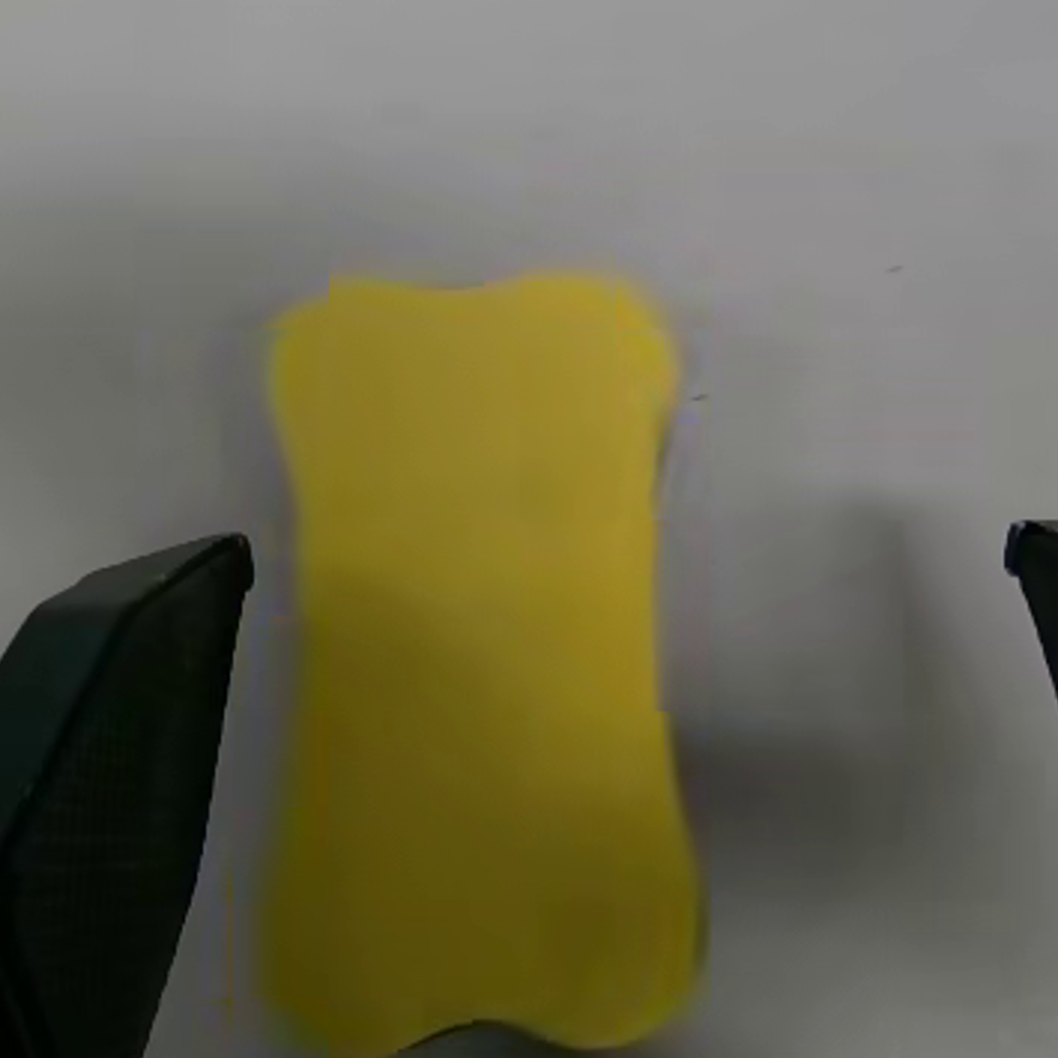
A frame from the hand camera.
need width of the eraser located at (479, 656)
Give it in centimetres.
3.0 cm
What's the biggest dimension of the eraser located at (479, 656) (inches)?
2.5 in
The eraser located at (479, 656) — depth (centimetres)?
9.8 cm
